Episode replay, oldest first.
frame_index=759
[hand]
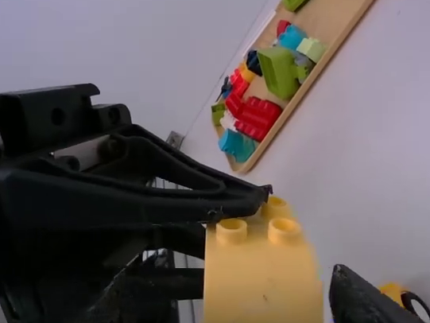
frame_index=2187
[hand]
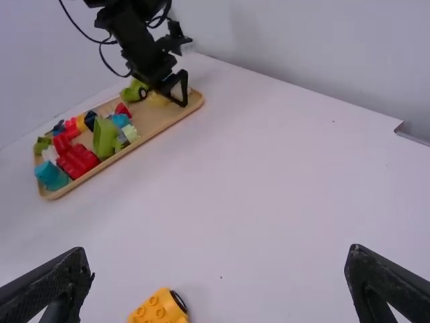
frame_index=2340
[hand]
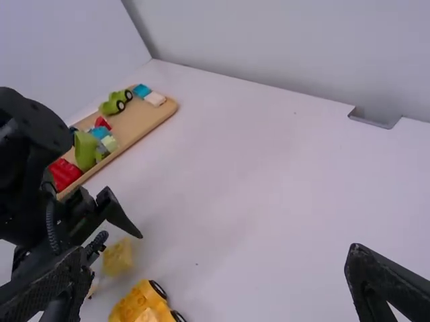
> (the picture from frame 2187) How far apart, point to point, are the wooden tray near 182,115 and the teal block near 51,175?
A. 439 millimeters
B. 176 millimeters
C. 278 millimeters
C. 278 millimeters
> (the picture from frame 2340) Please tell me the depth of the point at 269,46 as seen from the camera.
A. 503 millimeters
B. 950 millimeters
A. 503 millimeters
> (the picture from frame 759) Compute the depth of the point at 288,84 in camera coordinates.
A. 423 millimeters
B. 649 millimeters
A. 423 millimeters
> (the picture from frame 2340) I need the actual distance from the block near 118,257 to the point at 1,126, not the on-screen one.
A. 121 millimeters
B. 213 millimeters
B. 213 millimeters
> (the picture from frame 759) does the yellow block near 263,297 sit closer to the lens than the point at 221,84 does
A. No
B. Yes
B. Yes
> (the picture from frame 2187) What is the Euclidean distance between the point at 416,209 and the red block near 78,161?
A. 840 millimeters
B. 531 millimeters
B. 531 millimeters
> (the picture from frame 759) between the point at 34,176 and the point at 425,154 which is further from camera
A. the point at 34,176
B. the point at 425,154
B. the point at 425,154
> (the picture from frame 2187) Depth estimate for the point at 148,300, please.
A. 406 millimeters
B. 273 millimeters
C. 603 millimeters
B. 273 millimeters
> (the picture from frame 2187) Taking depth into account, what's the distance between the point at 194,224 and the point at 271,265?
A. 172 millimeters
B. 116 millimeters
B. 116 millimeters
